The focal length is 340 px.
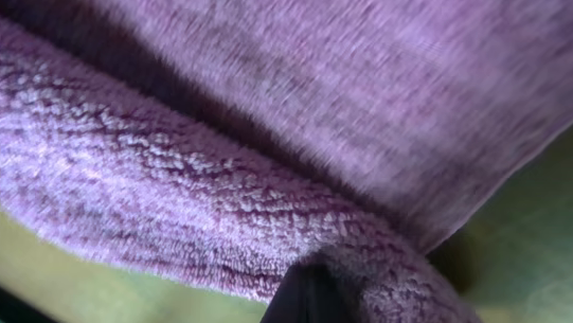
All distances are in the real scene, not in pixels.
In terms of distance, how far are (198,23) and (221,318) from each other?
0.458 ft

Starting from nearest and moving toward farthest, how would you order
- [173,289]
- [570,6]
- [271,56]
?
1. [570,6]
2. [271,56]
3. [173,289]

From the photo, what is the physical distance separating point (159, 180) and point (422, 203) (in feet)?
0.21

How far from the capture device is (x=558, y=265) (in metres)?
0.08

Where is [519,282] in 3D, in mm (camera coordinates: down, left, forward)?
(31, -60, 84)

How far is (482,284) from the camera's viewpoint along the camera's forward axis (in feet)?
0.29

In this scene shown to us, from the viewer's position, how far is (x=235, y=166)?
0.286 feet

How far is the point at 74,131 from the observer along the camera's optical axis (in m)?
0.09

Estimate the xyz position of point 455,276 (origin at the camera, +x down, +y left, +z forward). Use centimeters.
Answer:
(3.1, -4.6, 9.0)

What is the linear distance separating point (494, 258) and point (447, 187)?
2.5cm

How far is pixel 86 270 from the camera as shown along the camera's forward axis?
0.20m

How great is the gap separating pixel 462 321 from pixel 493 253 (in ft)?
0.06

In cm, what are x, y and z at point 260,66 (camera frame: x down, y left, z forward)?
(-2.1, 0.6, 7.7)

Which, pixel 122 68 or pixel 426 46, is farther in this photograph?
pixel 122 68

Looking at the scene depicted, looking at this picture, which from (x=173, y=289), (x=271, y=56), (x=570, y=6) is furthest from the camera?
(x=173, y=289)

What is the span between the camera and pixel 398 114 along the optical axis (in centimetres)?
7.1

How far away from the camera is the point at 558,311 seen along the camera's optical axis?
0.08 m

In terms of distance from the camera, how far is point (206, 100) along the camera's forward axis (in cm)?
8.8

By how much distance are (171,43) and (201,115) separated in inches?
0.75

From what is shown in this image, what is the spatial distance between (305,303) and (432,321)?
0.114 feet

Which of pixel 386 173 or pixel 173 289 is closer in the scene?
pixel 386 173

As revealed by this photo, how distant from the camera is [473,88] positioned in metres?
0.06
